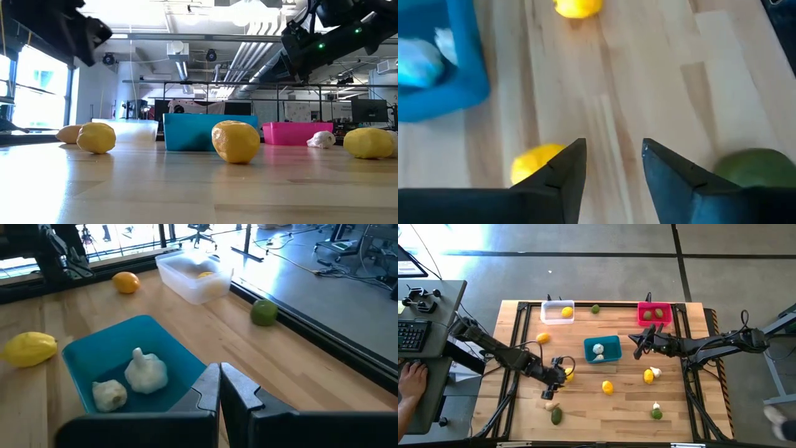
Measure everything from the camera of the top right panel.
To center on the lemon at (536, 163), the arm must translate left.
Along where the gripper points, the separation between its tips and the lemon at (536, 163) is 59 millimeters.
